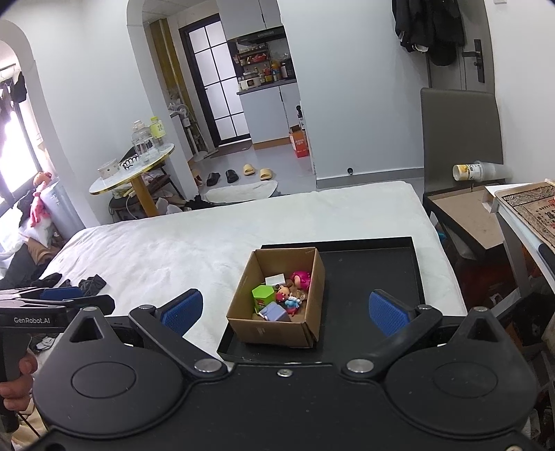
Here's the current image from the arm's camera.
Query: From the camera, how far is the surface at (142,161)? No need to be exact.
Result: 4 feet
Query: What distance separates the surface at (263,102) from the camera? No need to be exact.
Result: 9 feet
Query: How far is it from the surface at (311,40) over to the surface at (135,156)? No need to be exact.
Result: 4 feet
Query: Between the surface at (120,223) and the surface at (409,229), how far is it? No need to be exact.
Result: 4 feet
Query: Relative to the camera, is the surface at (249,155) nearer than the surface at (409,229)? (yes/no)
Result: No
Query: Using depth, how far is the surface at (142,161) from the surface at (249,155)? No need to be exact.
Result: 6 feet
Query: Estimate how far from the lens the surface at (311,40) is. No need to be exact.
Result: 4 feet
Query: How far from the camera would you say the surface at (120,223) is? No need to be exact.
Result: 4 feet
